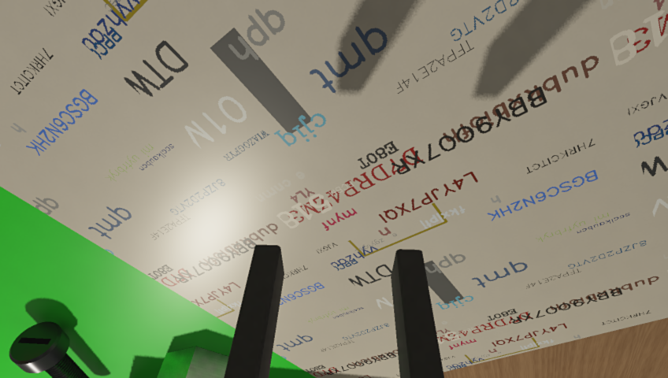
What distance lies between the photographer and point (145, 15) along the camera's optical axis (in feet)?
0.312

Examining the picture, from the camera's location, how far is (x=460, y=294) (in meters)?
0.169

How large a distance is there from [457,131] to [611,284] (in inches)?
4.36

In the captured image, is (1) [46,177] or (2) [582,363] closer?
(1) [46,177]

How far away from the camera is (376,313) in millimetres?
182

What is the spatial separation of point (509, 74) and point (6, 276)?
0.225m

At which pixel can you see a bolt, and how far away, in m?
(45,352), 0.186 m

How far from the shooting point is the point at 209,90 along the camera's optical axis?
4.26 inches

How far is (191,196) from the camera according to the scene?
0.136 m

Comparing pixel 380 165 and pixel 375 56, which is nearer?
pixel 375 56

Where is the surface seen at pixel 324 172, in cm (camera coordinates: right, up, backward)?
(-0.3, 0.6, -12.6)

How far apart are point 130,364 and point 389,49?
0.793 ft

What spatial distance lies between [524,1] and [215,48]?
7.9cm

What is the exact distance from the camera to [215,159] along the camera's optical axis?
0.124m

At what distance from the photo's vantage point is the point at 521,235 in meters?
0.142

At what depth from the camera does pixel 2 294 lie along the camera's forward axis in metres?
0.184

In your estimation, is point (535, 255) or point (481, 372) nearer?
point (535, 255)

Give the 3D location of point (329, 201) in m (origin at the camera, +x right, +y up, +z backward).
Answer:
(-0.002, -0.004, -0.135)
